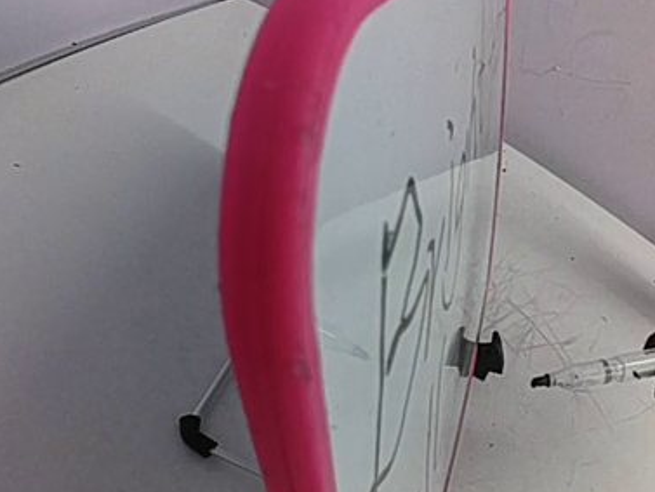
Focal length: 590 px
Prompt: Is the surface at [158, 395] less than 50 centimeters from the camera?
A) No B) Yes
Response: B)

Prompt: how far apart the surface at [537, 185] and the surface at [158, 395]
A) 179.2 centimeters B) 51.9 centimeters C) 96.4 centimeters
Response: B)

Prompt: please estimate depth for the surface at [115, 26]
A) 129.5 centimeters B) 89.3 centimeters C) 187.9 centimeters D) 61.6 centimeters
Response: D)

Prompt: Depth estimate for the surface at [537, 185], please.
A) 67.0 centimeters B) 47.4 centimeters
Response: A)

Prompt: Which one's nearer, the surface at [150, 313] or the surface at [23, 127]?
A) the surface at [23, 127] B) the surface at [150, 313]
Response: B)

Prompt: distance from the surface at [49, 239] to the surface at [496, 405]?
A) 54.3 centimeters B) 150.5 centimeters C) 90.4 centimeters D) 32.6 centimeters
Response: D)

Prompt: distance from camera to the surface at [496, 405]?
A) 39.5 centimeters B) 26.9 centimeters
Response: A)

